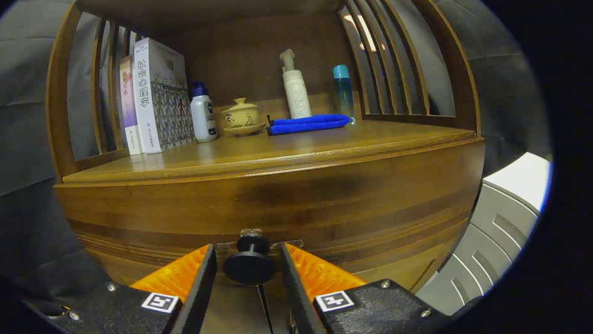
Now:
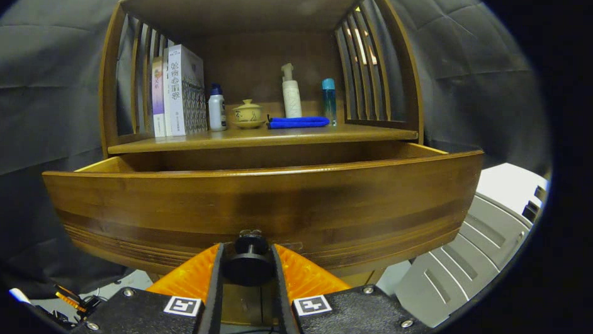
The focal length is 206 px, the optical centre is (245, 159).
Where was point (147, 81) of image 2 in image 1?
[114, 87]
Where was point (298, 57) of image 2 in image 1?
[299, 43]
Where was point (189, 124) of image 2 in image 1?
[166, 136]
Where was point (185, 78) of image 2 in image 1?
[156, 78]
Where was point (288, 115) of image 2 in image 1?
[294, 114]
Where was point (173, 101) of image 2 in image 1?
[143, 109]
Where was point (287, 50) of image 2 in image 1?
[284, 36]
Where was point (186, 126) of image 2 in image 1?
[161, 140]
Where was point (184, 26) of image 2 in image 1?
[156, 18]
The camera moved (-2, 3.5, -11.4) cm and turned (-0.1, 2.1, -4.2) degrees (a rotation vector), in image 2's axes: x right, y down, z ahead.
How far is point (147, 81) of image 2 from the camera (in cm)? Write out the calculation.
Same point in image 1: (114, 87)
Lens distortion: too large to triangulate
Depth by eye ≈ 43.0 cm
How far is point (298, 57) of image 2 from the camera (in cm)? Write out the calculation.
Same point in image 1: (299, 43)
Lens distortion: too large to triangulate
Depth by eye ≈ 55.6 cm
